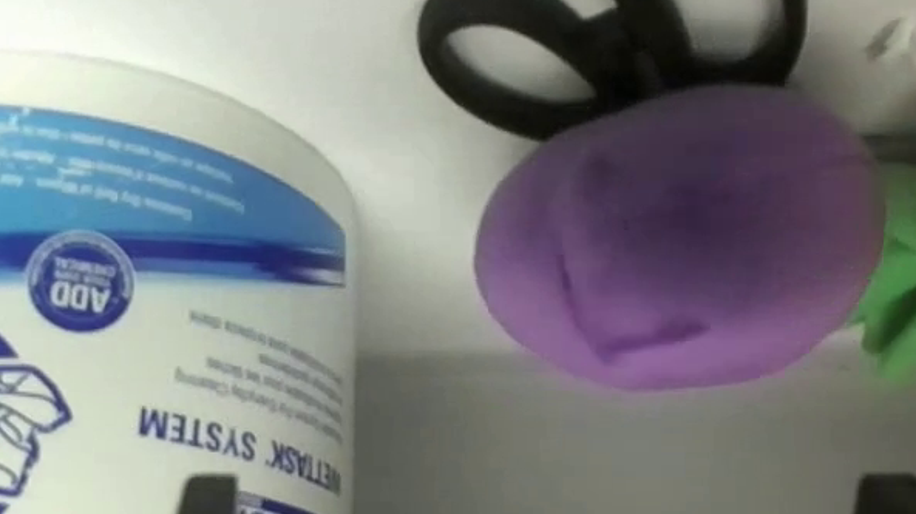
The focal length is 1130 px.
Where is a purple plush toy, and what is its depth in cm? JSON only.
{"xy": [681, 229], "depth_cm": 21.5}
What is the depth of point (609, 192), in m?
0.222
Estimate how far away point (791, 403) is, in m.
0.388
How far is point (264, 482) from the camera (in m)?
0.263
